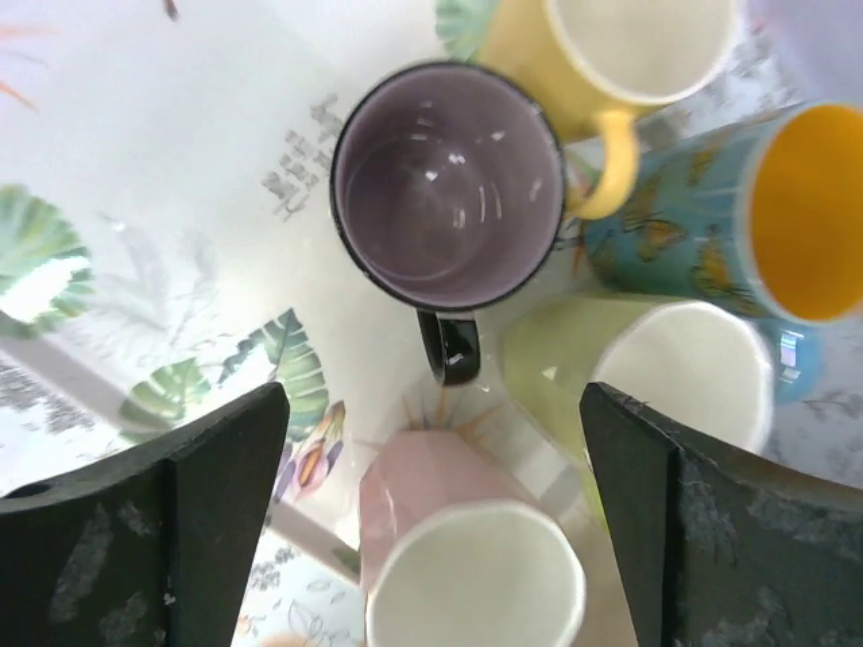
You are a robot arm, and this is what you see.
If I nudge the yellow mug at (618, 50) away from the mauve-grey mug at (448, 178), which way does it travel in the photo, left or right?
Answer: right
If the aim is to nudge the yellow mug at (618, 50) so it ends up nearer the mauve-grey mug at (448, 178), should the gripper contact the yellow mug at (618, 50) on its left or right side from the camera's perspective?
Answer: right
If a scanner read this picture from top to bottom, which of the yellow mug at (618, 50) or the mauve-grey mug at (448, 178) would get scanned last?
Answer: the mauve-grey mug
